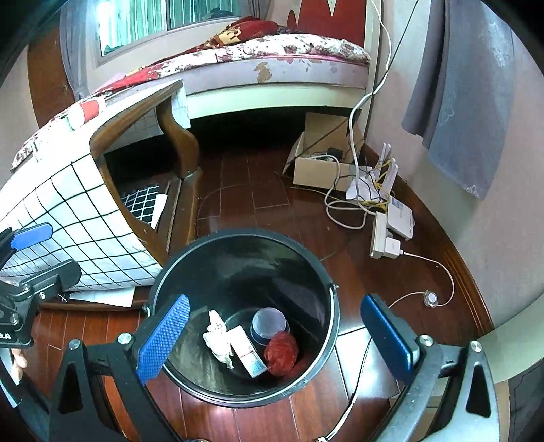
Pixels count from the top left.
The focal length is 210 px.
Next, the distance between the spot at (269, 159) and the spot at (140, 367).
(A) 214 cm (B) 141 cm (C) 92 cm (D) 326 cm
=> C
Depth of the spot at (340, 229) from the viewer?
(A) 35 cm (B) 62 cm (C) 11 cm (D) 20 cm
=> B
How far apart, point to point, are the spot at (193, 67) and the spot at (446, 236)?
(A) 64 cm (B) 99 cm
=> B
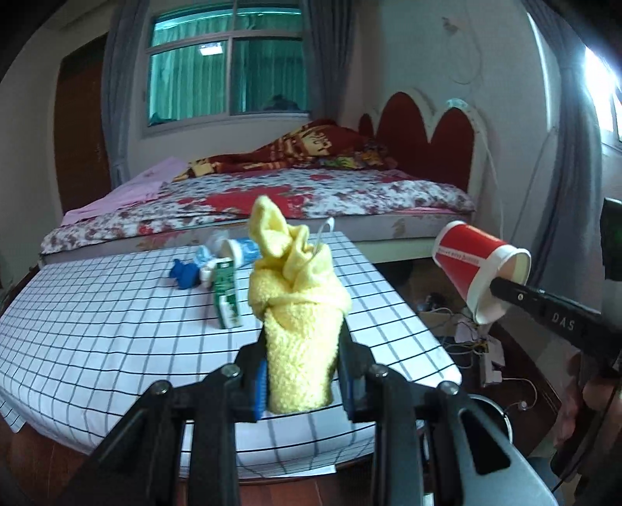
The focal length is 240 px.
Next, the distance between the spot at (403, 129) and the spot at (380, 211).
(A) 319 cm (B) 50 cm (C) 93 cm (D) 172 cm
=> C
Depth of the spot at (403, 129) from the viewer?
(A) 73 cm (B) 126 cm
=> B
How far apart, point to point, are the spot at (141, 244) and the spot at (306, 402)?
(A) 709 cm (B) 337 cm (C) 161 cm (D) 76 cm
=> D
